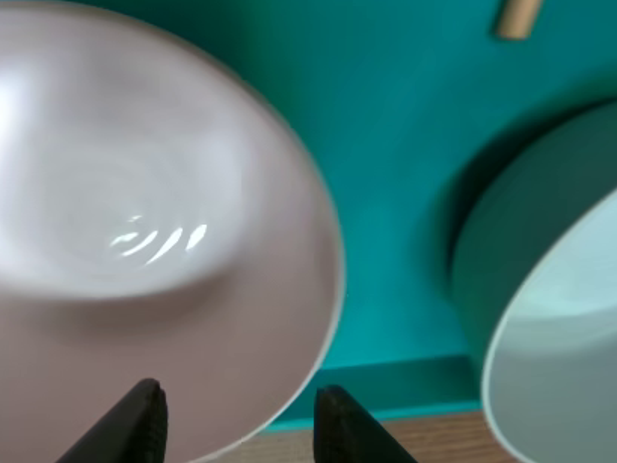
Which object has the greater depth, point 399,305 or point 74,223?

Point 399,305.

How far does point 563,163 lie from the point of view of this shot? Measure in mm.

133 millimeters.

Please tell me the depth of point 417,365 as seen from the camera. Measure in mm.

192 millimeters.

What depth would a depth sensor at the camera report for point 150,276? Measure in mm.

144 millimeters.

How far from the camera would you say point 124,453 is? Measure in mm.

63 millimeters.

